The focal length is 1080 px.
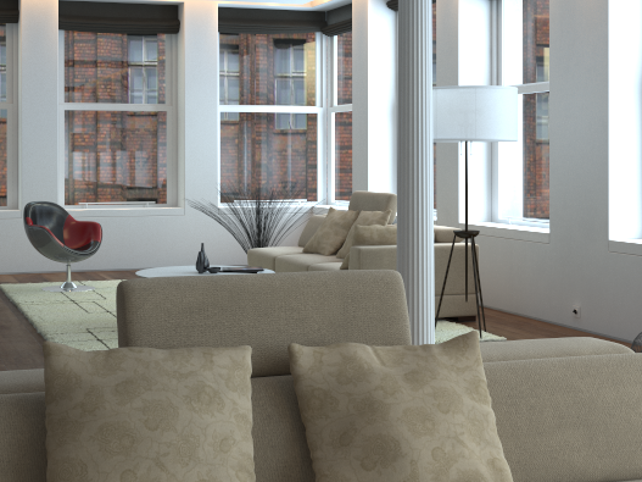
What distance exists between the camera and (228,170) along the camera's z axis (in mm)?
12614

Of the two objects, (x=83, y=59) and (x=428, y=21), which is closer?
(x=428, y=21)

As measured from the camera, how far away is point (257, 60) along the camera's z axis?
12.7 metres

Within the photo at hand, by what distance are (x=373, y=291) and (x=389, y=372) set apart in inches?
10.7

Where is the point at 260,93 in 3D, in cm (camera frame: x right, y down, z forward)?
(-72, -175, 1273)

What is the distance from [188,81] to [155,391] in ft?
32.3

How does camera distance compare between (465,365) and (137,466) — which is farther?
(465,365)

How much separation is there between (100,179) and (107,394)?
985cm

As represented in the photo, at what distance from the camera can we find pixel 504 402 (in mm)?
2960

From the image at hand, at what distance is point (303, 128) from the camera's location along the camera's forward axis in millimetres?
12937

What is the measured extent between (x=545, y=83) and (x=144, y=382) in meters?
6.96

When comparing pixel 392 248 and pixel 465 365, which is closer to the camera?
pixel 465 365

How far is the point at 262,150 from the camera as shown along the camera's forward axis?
12.8m

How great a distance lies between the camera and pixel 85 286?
1018 centimetres

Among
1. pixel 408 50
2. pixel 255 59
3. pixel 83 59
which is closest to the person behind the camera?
pixel 408 50

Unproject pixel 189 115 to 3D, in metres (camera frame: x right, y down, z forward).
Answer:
(-1.48, -1.41, 12.05)

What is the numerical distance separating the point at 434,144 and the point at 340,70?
2.51m

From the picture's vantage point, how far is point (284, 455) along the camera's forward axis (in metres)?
2.68

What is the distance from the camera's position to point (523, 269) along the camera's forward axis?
8.70m

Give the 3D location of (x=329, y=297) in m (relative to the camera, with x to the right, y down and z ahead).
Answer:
(0.02, 0.15, 2.88)

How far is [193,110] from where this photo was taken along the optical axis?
475 inches

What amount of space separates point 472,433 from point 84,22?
9.89 meters

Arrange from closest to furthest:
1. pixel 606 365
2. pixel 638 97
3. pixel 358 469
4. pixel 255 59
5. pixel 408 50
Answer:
pixel 358 469 < pixel 606 365 < pixel 408 50 < pixel 638 97 < pixel 255 59
